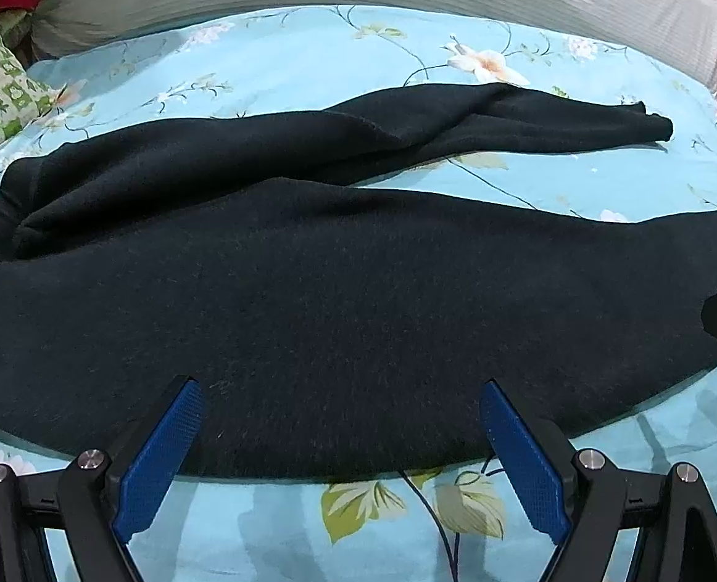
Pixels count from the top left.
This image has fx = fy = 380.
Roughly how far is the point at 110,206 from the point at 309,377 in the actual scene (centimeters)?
15.5 cm
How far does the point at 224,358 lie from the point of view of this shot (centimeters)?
It's roughly 15.3 cm from the lens.
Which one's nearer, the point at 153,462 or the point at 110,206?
The point at 153,462.
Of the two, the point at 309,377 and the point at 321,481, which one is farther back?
The point at 309,377 is more distant.
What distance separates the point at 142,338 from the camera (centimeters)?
15.5 cm or so.
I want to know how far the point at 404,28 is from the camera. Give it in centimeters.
I'd estimate 45.9 cm.
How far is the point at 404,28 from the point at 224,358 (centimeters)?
Roughly 52.8 cm.
